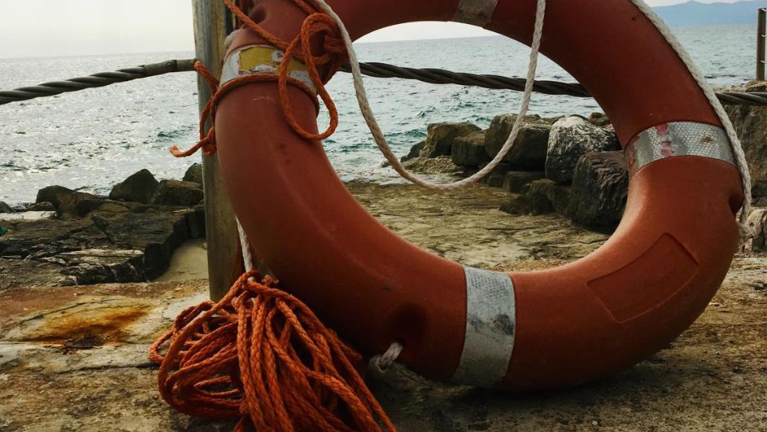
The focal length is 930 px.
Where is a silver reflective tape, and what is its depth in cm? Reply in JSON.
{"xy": [486, 328], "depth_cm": 116.0}
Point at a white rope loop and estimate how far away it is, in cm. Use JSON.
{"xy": [372, 117], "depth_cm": 131.7}
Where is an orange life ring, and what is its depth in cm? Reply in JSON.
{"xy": [454, 294], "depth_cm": 117.3}
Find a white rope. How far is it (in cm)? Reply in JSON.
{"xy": [704, 88], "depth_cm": 132.1}
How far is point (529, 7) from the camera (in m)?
1.405
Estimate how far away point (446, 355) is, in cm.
116.6
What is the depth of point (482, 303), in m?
1.169
